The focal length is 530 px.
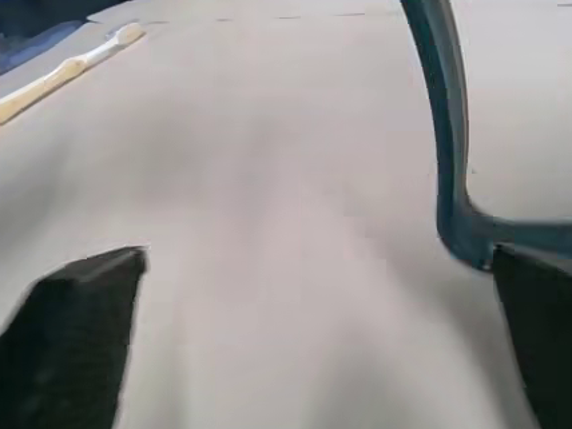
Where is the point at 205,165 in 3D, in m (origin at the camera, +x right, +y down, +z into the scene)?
(-0.037, -0.023, 0.248)

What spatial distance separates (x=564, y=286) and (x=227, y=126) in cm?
22.4

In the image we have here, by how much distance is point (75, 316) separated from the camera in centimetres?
6.9

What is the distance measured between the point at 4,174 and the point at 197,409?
0.943 feet

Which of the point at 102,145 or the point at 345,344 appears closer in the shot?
the point at 345,344

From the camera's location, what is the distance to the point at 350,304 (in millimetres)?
140

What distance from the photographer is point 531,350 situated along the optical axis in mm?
85

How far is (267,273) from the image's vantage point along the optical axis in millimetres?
164

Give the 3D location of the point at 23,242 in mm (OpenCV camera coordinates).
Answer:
(-124, 13, 251)

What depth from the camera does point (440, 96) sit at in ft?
0.33

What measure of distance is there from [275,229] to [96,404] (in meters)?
0.11

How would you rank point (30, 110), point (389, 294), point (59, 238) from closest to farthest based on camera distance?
point (389, 294), point (59, 238), point (30, 110)

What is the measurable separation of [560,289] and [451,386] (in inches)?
1.75

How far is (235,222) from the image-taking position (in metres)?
0.20

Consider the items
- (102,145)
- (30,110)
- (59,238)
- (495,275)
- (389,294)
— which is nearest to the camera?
(495,275)

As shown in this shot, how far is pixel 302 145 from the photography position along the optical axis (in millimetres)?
229

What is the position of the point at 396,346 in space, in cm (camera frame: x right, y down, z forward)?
(2.6, 3.1, 12.4)

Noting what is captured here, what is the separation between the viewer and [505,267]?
0.316ft

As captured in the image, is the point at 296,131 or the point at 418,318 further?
the point at 296,131

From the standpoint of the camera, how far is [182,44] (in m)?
0.47

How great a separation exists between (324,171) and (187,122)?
12.9 cm

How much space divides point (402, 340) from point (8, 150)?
1.200 ft

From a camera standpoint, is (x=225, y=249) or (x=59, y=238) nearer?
(x=225, y=249)
